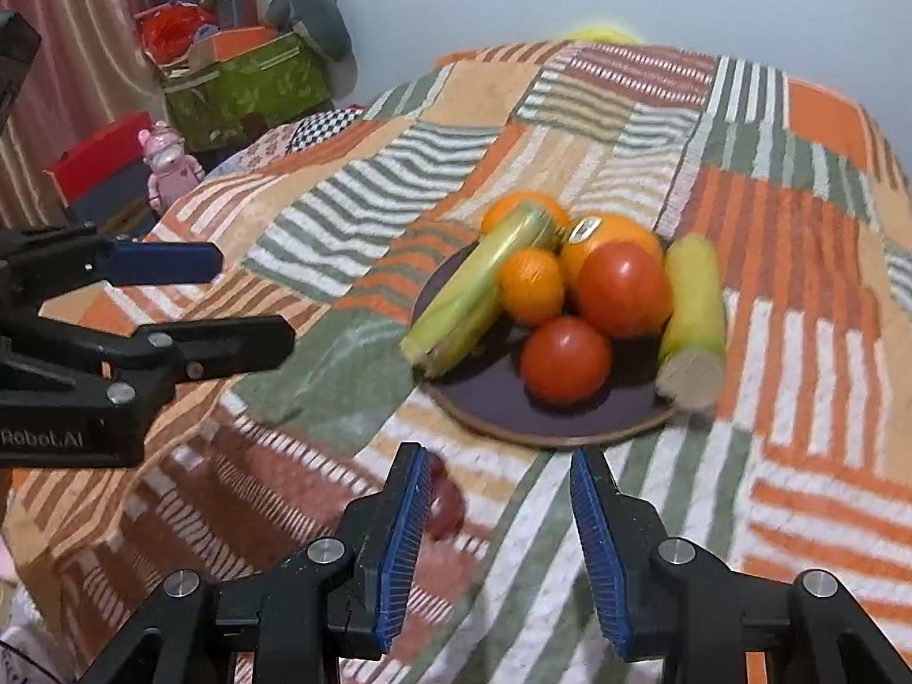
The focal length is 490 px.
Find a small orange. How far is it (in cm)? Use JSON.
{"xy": [530, 276], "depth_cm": 23.8}
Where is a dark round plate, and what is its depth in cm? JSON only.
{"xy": [486, 393], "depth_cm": 26.7}
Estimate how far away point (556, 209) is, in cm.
31.5
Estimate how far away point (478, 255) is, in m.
0.269
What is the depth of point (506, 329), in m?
0.301
